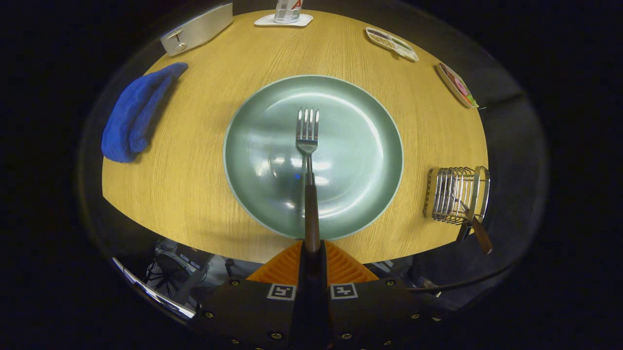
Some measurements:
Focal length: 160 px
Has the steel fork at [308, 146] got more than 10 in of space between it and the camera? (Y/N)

N

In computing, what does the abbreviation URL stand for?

Uniform Resource Locator

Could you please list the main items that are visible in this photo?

Fork, green plate, blue cloth, wire basket, wooden table

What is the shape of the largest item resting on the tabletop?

Round

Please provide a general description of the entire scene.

A wide-angle view with dark edges shows a light wooden table bearing a pale green plate, with a fork positioned over it. A blue cloth lies on the left, a metal wire basket holding a brown-handled utensil stands on the right, and several smaller items sit along the far edge. Part of a dark device with orange pieces and two black-and-white markers is visible at the bottom.

